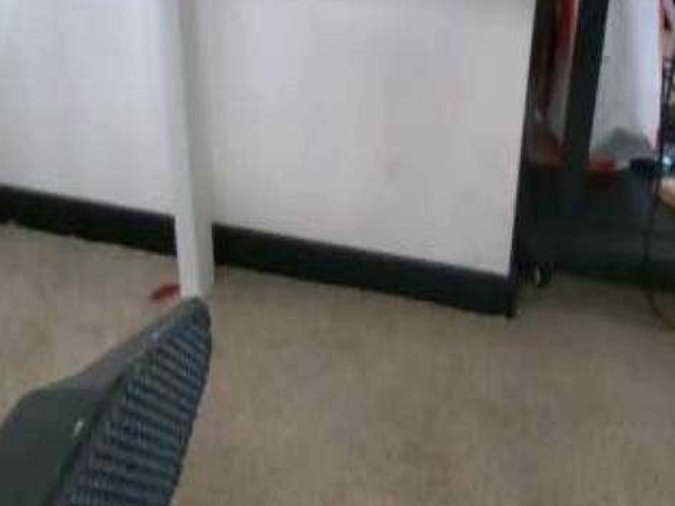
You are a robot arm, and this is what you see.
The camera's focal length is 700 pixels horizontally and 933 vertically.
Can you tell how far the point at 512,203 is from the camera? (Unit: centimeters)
92.4cm.

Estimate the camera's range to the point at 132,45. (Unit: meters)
0.986m.

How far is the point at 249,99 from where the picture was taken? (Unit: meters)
0.967m.

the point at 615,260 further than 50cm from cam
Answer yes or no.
Yes.

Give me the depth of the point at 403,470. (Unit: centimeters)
74.8cm.

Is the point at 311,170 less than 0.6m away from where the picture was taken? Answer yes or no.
No.

